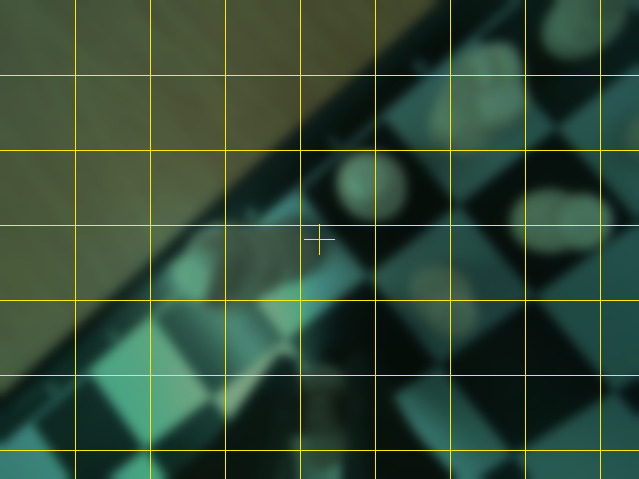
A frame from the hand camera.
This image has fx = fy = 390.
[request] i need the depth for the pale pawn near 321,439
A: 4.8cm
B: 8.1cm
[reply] B
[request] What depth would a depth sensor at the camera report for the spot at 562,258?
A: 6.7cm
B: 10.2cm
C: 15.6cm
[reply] B
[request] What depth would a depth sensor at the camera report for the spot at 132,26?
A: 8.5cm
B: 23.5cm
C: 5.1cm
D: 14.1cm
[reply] D
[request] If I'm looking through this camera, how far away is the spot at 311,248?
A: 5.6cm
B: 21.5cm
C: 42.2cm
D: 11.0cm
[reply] D
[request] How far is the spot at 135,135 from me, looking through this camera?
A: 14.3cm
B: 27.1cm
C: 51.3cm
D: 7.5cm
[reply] A
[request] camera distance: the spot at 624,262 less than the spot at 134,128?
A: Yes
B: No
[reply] A
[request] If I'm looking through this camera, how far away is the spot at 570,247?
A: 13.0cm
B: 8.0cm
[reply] B
